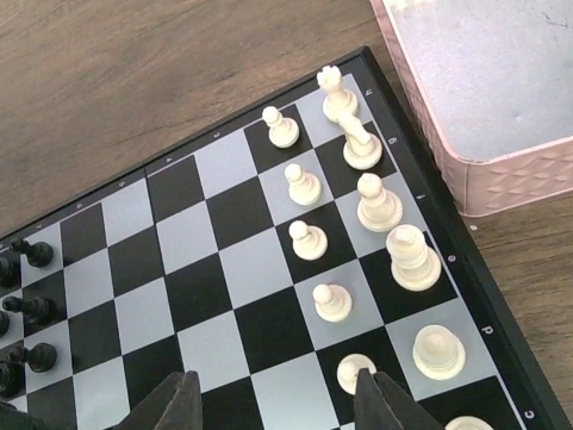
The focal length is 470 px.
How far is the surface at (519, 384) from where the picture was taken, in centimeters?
17.0 cm

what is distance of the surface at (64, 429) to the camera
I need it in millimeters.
224 mm

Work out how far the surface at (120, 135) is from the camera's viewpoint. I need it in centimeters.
31.1 cm

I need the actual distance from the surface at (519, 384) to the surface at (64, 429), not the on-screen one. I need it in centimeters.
21.0 cm

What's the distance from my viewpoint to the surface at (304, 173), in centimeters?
21.3 cm

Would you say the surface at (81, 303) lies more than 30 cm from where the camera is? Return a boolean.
false

